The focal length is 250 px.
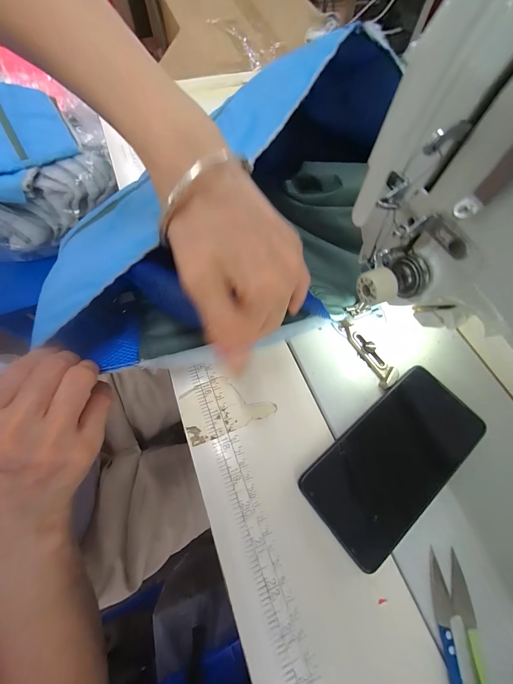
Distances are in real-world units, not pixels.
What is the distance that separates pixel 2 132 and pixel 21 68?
262 millimetres

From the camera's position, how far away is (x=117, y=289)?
28.0cm

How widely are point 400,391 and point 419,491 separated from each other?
0.081 m

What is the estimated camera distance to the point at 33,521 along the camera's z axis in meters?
0.157

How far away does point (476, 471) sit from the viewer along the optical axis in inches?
8.64

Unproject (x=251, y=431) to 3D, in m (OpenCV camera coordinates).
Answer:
(-0.005, 0.081, 0.223)

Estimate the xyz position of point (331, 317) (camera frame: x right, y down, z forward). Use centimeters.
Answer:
(7.8, -2.6, 25.7)

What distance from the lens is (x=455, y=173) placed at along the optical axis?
114 mm

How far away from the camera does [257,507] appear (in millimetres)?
200

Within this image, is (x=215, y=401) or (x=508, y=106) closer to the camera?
(x=508, y=106)

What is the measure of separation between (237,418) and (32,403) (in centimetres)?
14.5

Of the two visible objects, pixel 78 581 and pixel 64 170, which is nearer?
pixel 78 581

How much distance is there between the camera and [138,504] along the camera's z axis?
13.28 inches

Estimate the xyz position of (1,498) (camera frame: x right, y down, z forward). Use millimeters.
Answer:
(-148, 91, 143)

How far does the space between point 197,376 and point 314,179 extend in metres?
0.245

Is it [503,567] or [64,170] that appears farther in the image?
[64,170]

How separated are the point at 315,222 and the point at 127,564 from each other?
47.0cm

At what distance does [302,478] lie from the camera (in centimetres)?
20.4

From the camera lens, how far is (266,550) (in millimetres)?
189

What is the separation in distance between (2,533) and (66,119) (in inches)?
33.17

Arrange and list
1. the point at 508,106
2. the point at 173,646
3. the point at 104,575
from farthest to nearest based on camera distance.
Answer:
the point at 173,646 > the point at 104,575 > the point at 508,106

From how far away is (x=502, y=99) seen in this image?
0.091 metres

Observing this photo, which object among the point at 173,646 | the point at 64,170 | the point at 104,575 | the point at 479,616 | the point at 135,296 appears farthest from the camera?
the point at 64,170
